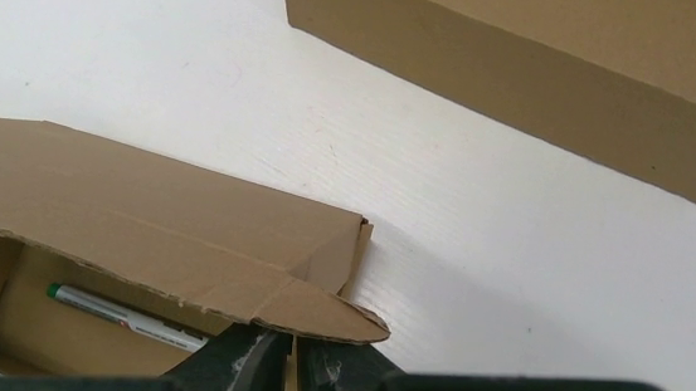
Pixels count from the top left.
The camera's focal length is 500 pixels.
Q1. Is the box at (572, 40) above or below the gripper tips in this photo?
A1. Above

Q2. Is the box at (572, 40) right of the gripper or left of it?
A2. Right

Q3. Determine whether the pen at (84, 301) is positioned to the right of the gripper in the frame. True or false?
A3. False

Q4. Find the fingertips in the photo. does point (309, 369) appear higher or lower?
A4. Lower

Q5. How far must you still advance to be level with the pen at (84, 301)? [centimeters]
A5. 6.5 cm

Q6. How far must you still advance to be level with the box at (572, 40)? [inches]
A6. 5.2 in

